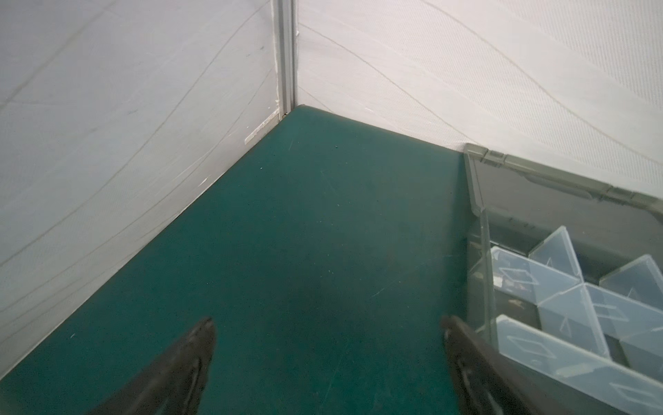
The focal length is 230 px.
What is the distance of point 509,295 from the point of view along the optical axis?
247 mm

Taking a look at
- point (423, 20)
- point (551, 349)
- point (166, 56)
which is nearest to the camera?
point (551, 349)

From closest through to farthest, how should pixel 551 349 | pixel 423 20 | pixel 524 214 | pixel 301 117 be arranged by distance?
pixel 551 349 → pixel 524 214 → pixel 423 20 → pixel 301 117

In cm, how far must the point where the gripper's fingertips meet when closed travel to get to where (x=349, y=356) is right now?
13.3

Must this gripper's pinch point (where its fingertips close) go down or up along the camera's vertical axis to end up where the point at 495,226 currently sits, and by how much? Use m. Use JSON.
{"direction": "up", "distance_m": 0.024}

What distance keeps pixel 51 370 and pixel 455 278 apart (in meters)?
0.366

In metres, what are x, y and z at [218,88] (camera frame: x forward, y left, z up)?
(0.337, 0.158, 0.153)

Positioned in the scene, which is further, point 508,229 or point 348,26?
point 348,26

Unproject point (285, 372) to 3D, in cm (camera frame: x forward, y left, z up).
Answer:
(19.1, 3.5, -13.1)

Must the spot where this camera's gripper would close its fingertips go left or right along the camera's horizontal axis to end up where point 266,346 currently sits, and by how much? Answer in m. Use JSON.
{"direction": "left", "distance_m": 0.052}

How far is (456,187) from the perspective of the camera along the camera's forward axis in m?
0.359

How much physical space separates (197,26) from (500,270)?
42.4 cm

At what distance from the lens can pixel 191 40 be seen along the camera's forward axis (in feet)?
0.921

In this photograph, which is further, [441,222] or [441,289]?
[441,222]

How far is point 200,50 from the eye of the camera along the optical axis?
29.5cm

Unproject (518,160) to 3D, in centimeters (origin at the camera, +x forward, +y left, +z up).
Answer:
(39.6, -32.6, 6.6)

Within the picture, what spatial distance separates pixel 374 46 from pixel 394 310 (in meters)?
0.385

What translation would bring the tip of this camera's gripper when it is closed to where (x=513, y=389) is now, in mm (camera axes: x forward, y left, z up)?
(-31, -51, 4)

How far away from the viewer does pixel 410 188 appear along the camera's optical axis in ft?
1.143

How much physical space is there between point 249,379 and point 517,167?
476 mm

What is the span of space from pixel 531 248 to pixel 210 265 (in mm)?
363

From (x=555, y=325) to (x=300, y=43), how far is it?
0.517m

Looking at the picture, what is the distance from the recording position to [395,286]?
0.247 m

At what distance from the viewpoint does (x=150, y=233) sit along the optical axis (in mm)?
302

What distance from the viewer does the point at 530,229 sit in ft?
0.852

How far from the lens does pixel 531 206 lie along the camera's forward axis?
34.2cm

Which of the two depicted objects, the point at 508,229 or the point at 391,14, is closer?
the point at 508,229
